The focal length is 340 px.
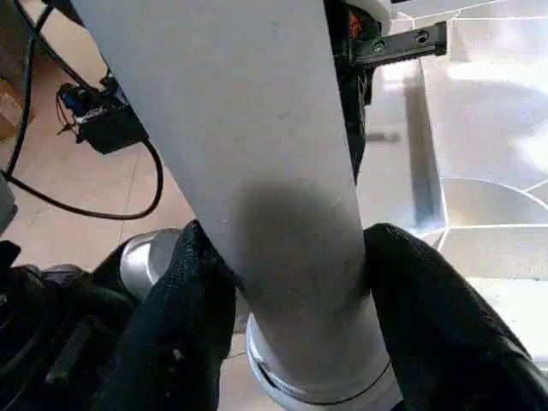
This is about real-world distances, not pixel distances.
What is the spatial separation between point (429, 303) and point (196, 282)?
5.0 centimetres

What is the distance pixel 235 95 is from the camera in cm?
5.9

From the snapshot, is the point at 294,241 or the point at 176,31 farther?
the point at 294,241

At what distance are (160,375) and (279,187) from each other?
0.042 metres

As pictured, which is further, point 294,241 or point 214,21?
point 294,241

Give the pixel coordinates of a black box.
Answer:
[107,128]

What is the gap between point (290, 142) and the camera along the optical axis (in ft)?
0.211

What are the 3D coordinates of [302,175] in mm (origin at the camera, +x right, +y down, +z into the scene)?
(6, -7, 68)

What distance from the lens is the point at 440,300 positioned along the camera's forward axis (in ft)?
0.223

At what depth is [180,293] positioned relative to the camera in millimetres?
74

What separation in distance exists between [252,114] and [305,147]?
1.2 cm

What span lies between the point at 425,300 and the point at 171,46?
6.8 cm

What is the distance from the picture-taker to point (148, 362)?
2.46 inches

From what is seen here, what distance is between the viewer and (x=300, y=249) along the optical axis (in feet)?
0.254

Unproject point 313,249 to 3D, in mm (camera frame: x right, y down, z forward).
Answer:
(9, 9, 78)

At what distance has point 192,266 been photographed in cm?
8.0

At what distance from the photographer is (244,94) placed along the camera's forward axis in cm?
5.9
